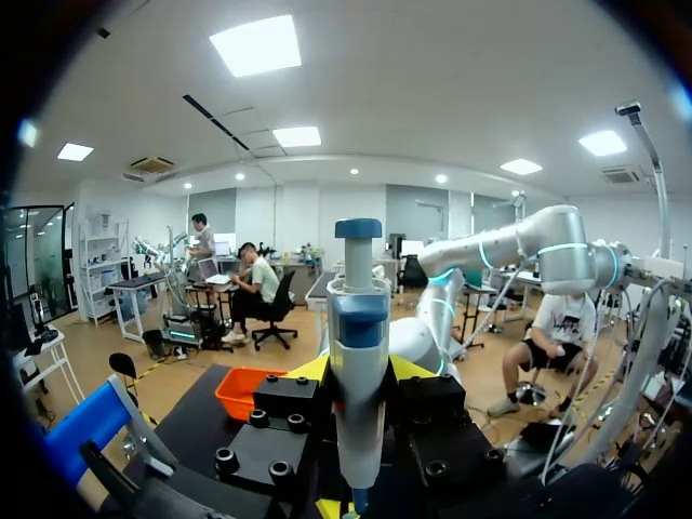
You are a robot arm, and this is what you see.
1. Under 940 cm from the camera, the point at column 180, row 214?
Yep
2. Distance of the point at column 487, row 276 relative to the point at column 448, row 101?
306 cm
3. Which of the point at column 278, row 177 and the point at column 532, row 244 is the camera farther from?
The point at column 278, row 177
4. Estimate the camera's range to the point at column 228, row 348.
218 cm
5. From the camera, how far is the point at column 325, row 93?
172 cm
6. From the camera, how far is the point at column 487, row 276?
372 cm
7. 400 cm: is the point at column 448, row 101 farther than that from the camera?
Nope
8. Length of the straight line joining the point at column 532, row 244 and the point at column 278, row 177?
500 cm
